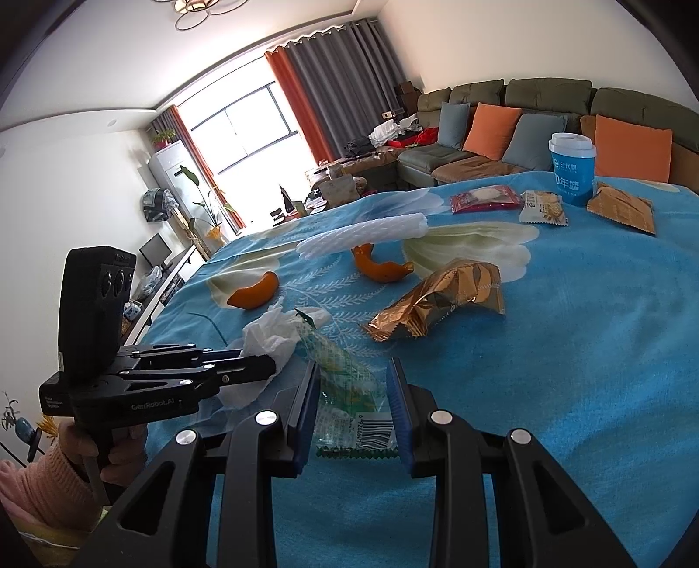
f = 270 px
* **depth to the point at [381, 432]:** 117 mm
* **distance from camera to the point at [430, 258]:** 227 mm
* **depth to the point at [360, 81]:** 2633 mm
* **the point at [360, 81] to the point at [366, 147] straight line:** 1221 mm
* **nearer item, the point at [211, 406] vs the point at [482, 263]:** the point at [482, 263]
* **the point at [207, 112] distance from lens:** 2667 mm
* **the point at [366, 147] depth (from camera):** 2562 mm
